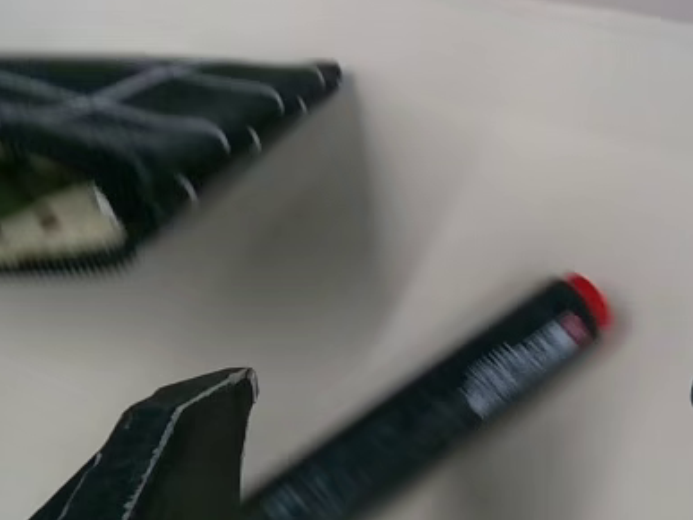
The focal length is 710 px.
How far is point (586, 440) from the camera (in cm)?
15.7
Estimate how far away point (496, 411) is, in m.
0.16
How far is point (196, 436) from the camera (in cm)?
7.7
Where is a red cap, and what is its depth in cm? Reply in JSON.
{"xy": [597, 302], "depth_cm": 16.9}
